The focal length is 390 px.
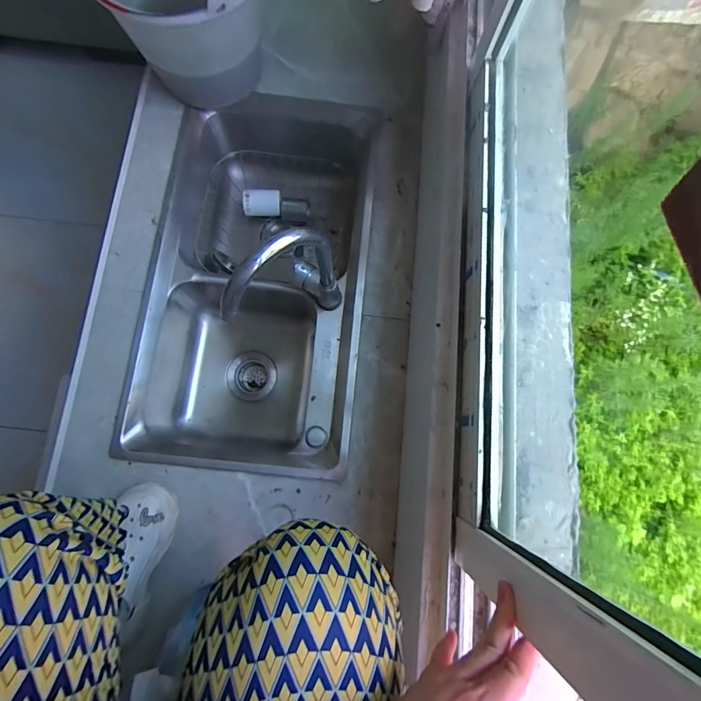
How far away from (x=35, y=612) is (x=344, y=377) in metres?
0.52

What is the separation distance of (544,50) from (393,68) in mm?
328

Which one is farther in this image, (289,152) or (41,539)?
(289,152)

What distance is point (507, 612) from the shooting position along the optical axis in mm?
290

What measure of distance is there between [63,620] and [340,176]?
0.90 m

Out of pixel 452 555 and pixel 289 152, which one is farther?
pixel 289 152

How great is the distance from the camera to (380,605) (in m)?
0.29

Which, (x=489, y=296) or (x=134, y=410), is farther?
(x=134, y=410)

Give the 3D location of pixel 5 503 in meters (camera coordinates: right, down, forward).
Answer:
(-0.226, 0.101, 0.253)

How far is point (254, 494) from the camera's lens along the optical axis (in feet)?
2.16

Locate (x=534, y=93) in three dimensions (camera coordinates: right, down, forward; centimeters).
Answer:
(28.1, -39.4, 59.2)

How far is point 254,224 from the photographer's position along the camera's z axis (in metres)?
0.95

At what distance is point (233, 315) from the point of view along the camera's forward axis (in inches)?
19.80

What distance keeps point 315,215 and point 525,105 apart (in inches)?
21.12

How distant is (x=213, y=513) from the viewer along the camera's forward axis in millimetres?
655

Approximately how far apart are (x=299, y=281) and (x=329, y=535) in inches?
18.80

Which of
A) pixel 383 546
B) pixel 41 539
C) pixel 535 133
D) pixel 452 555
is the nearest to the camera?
pixel 41 539

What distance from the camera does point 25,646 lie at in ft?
0.72

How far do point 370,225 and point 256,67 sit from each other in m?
0.43

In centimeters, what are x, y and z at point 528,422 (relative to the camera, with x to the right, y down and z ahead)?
(22.7, 9.2, 49.2)

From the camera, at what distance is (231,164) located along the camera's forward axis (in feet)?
3.03

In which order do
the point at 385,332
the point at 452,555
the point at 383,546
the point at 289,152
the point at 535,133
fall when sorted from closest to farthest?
1. the point at 452,555
2. the point at 535,133
3. the point at 383,546
4. the point at 385,332
5. the point at 289,152

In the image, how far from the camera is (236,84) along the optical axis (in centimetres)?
80.8
